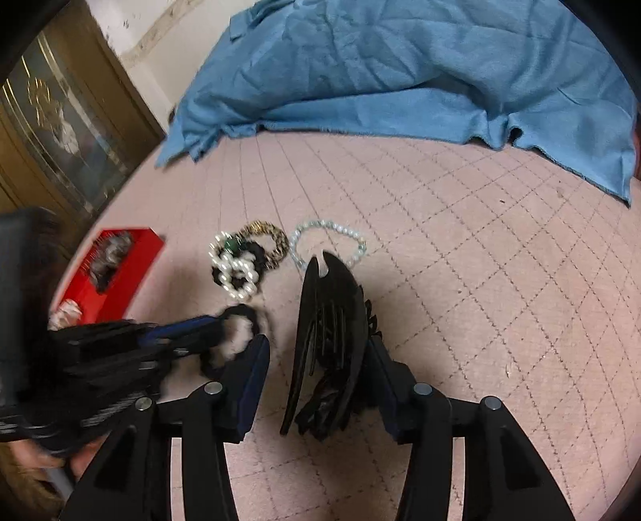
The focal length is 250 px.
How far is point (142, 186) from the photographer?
481 millimetres

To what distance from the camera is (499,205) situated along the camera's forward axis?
0.534 ft

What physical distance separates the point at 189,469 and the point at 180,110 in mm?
720

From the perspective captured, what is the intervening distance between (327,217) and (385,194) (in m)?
0.06

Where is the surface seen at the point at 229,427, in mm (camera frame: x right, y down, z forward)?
(-27, 47, 63)

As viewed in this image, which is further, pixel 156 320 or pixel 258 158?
pixel 258 158

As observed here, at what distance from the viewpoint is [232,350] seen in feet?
0.55

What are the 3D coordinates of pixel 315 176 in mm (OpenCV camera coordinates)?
(-2, -109, 252)

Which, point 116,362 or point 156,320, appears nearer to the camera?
point 116,362

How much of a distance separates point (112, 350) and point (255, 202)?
205mm

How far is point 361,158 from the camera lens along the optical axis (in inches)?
9.78

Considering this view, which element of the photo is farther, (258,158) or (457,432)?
(258,158)

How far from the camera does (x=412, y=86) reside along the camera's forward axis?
245 millimetres

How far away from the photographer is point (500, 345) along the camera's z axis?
11.4cm

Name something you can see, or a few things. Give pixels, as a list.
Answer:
- wooden glass-front cabinet (60, 132)

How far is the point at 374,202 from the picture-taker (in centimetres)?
20.5

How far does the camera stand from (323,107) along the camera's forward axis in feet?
1.04

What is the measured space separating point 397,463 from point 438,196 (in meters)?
0.20
